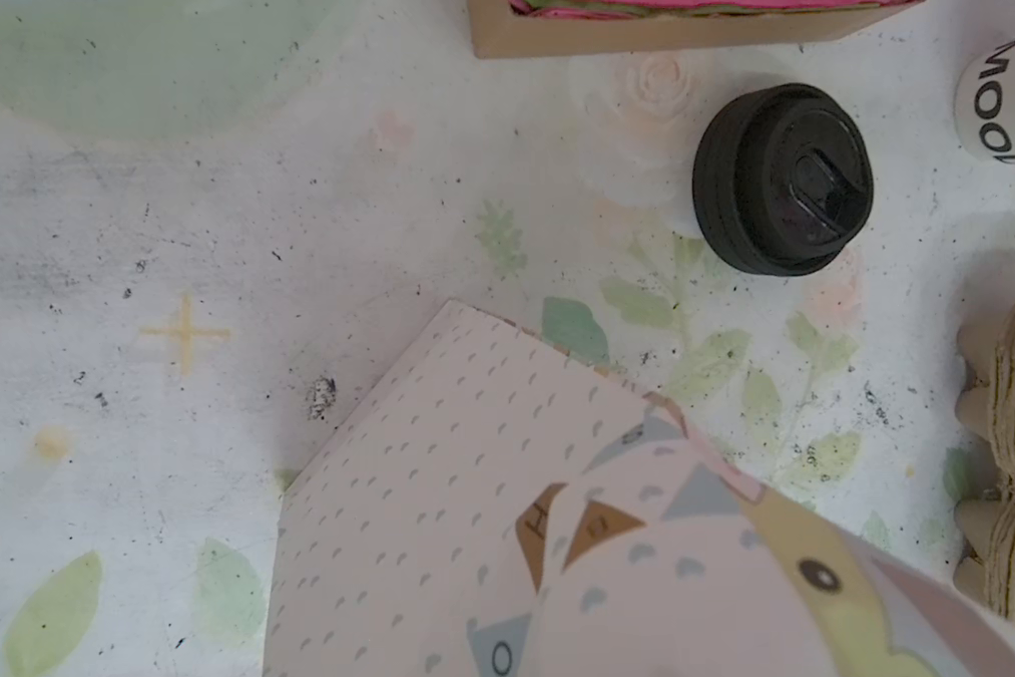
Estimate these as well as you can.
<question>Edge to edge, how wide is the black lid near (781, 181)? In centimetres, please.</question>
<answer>9.1</answer>
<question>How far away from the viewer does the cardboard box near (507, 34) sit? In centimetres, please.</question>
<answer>27.6</answer>
